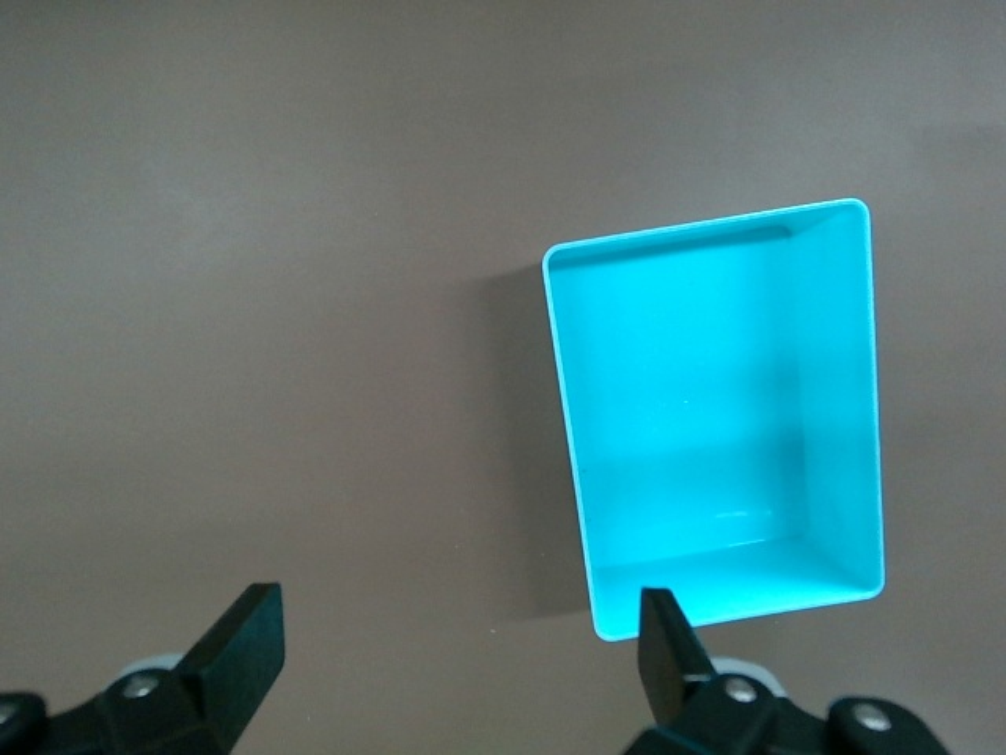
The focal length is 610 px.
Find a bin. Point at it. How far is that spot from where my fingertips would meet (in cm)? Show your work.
Where the fingertips would meet: pixel (466, 601), depth: about 16.4 cm
Bin: pixel (708, 409), depth: about 56.2 cm
Forward = object depth - fingertip depth = 56.2 - 16.4 = 39.8 cm
Right of the fingertips: about 19.7 cm
Down from the fingertips: about -3.2 cm
Straight-line distance = sqrt(forward^2 + right^2 + down^2) = sqrt(39.8^2 + 19.7^2 + (-3.2)^2) = 44.5 cm
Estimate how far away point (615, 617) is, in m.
0.515
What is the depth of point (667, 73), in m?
0.511
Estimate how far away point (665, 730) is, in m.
0.090
